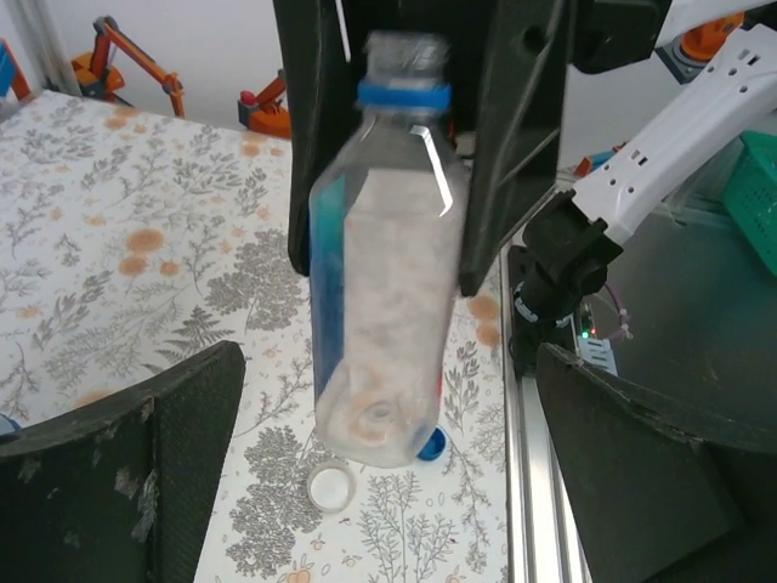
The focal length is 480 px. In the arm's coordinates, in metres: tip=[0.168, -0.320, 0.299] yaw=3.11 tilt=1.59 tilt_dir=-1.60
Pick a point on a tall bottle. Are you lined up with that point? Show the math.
Tall bottle: at (390, 199)
Going straight down, the gripper lands at: (380, 385)
Error right in the image ~ -0.003 m
Error up in the image ~ 0.033 m
Image right, in the arm's axes = (cos(yaw), sin(yaw)) = (cos(3.11), sin(3.11)) = (-1.000, 0.032)
Image up, in the arm's axes = (-sin(yaw), cos(yaw)) = (-0.032, -1.000)
Move = error right * image right + error up * image up = -0.003 * (-1.000, 0.032) + 0.033 * (-0.032, -1.000) = (0.002, -0.033) m
New position = tip + move = (0.168, -0.320) + (0.002, -0.033) = (0.170, -0.353) m
Length of the move = sqrt(0.002**2 + (-0.033)**2) = 0.033 m
Lined up (within 0.02 m)? 0.033 >= 0.02, so no
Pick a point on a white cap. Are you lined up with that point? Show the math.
White cap: at (330, 480)
Going straight down, the gripper lands at: (380, 385)
Error right in the image ~ -0.015 m
Error up in the image ~ 0.063 m (measured parallel to the ground, though from here the point appears below the landing spot)
Image right, in the arm's axes = (cos(yaw), sin(yaw)) = (cos(3.11), sin(3.11)) = (-1.000, 0.032)
Image up, in the arm's axes = (-sin(yaw), cos(yaw)) = (-0.032, -1.000)
Move = error right * image right + error up * image up = -0.015 * (-1.000, 0.032) + 0.063 * (-0.032, -1.000) = (0.013, -0.063) m
New position = tip + move = (0.168, -0.320) + (0.013, -0.063) = (0.181, -0.383) m
Length of the move = sqrt(0.013**2 + (-0.063)**2) = 0.064 m
Lined up (within 0.02 m)? 0.064 >= 0.02, so no
